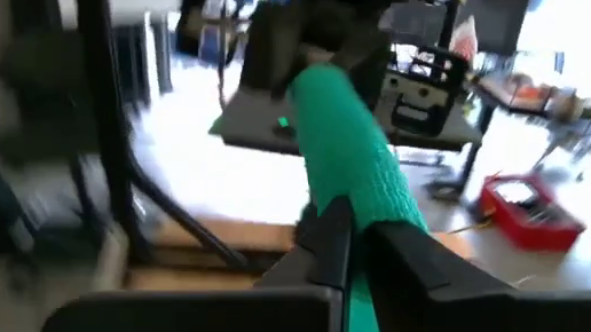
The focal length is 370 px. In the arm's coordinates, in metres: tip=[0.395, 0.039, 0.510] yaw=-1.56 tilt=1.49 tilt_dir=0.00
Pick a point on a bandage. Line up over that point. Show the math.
Bandage: pixel (345, 159)
Where the gripper would land: (359, 212)
Error right in the image: about -0.006 m
Error up in the image: about 0.006 m
Image right, in the arm's axes = (cos(yaw), sin(yaw)) = (cos(-1.56), sin(-1.56)) = (0.011, -1.000)
Image up, in the arm's axes = (-sin(yaw), cos(yaw)) = (1.000, 0.011)
Move = error right * image right + error up * image up = -0.006 * (0.011, -1.000) + 0.006 * (1.000, 0.011) = (0.006, 0.006) m
Goal = tip + move = (0.395, 0.039) + (0.006, 0.006) = (0.401, 0.045) m
Distance to move = sqrt(0.006^2 + 0.006^2) = 0.008 m
Lined up to begin with (within 0.02 m)? 0.008 < 0.02, so yes
